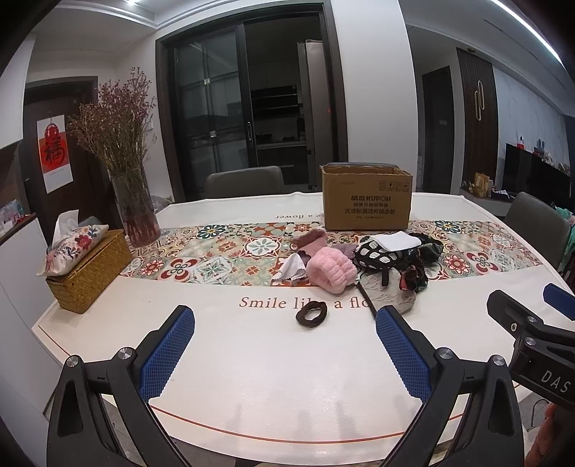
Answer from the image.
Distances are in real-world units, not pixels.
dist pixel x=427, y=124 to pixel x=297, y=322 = 409 cm
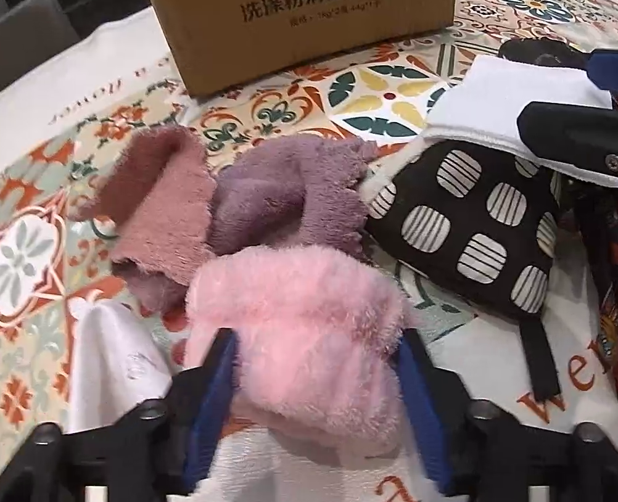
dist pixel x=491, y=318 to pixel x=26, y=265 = 27 cm
